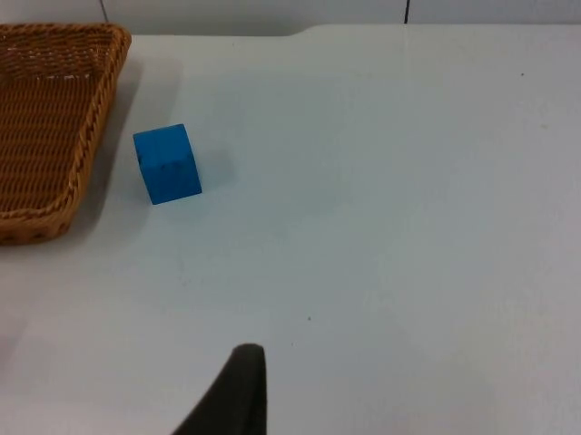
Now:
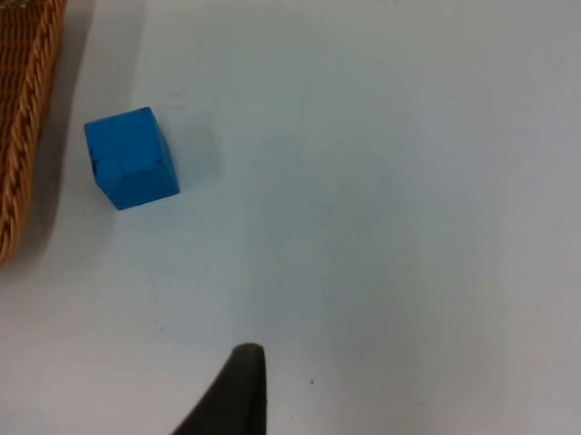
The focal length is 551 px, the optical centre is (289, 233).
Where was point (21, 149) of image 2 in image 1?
[85, 145]
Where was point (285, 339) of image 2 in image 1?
[287, 289]
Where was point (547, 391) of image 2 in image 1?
[508, 322]
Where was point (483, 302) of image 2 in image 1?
[449, 261]
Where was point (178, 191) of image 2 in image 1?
[201, 191]
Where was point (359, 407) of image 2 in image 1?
[350, 335]
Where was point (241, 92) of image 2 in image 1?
[252, 129]
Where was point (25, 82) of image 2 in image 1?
[91, 106]
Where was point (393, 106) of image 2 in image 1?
[371, 136]
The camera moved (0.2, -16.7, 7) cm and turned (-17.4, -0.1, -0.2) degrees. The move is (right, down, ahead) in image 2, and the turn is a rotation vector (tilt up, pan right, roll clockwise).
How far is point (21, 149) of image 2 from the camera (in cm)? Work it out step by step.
Same point in image 1: (85, 145)
Lens distortion: small
Corrected for the turn = (85, 145) rotated by (17.4, 0.1, 0.2) degrees = (66, -42)
Shift in y = -42 - 149 = -191 px
Pixels from centre = -42 - 233 = -275 px
Depth = (focal length * move down - pixels from centre * move ahead) / shift = (551 * (-16.7) - (-275) * 7) / (-191) = (-9201.7 - (-1925)) / (-191) = -7276.7 / (-191) = 38.1 cm
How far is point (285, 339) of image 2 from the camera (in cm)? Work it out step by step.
Same point in image 1: (287, 289)
Lens distortion: small
Corrected for the turn = (287, 289) rotated by (17.4, 0.1, 0.2) degrees = (288, 120)
Shift in y = 120 - 339 = -219 px
Pixels from centre = 120 - 233 = -113 px
Depth = (focal length * move down - pixels from centre * move ahead) / shift = (551 * (-16.7) - (-113) * 7) / (-219) = (-9201.7 - (-791)) / (-219) = -8410.7 / (-219) = 38.4 cm
